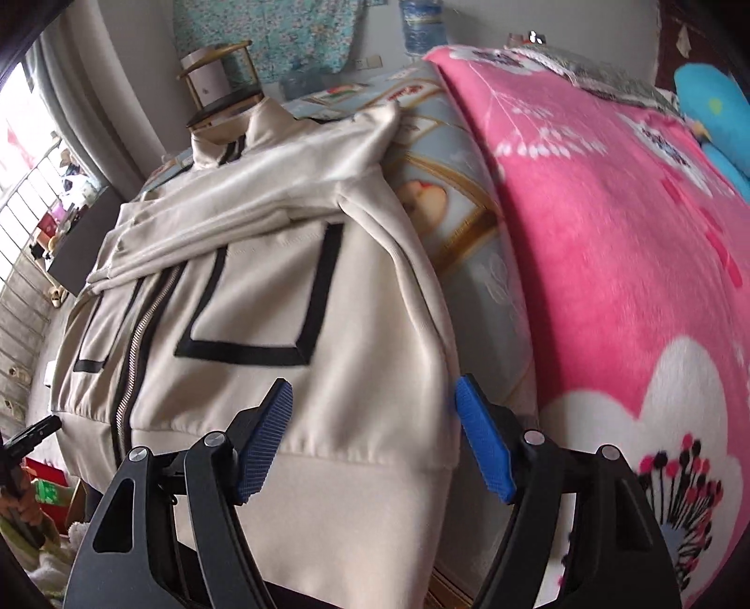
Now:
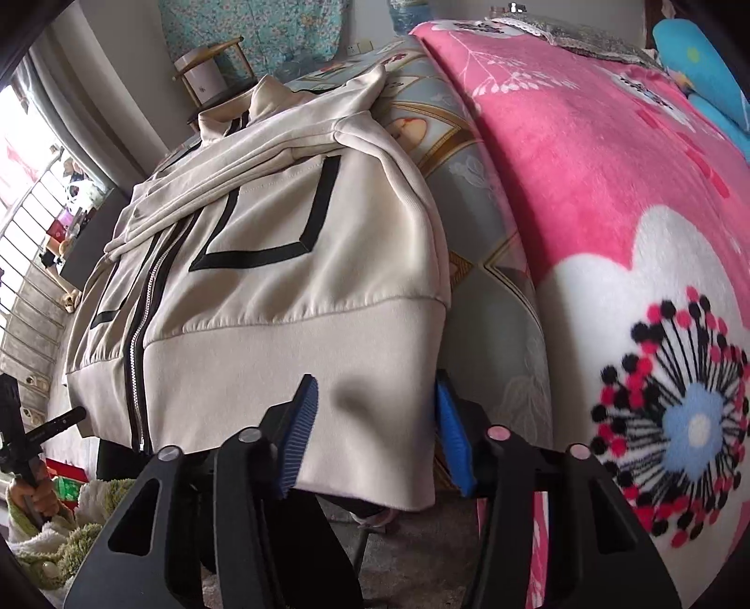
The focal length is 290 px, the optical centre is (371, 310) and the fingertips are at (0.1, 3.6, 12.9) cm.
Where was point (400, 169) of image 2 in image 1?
[414, 273]
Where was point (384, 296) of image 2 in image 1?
[390, 461]
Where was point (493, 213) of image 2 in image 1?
[513, 341]
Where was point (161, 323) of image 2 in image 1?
[149, 411]
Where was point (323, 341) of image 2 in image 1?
[324, 487]
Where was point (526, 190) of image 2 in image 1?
[547, 295]
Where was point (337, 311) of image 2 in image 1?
[338, 459]
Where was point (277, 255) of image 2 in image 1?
[270, 358]
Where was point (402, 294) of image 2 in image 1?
[410, 465]
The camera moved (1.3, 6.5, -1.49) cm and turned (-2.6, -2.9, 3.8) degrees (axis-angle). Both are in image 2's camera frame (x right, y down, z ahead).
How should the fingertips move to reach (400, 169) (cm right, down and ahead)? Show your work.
Same point in image 1: (414, 273)
Lens distortion: too large to triangulate
Estimated depth ≈ 18.0 cm
Right of the camera ≈ 2.0 cm
Down from the camera ≈ -9.6 cm
From the fingertips = (right, down, depth) − fingertips = (2.0, -9.6, 18.0) − (0.1, 3.6, 12.9) = (1.9, -13.2, 5.1) cm
Between the fingers? no
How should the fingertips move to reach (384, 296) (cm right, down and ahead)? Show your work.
Same point in image 1: (390, 461)
Lens distortion: large, but it mostly cancels out here
Corrected for the turn = (390, 461) rotated by (2.6, 2.9, -3.8) degrees = (414, 443)
Parallax in y = 443 − 296 = 147 px
Pixels from centre = 443 − 310 = 133 px
Depth = (focal length × move down − pixels from centre × move ahead) ÷ parallax = (290 × 6.5 − 133 × (-1.49)) ÷ 147 = (1885 − (-198.17)) ÷ 147 = 2083.17 ÷ 147 = 14.2 cm
Right of the camera = (x − centre x) × depth ÷ focal length = (384 − 371) × 14.2 ÷ 290 = 0.6 cm
Down from the camera = (y − centre y) × depth ÷ focal length = (296 − 310) × 14.2 ÷ 290 = -0.7 cm
From the fingertips = (right, down, depth) − fingertips = (0.6, -0.7, 14.2) − (0.1, 3.6, 12.9) = (0.5, -4.3, 1.3) cm
Between the fingers? no
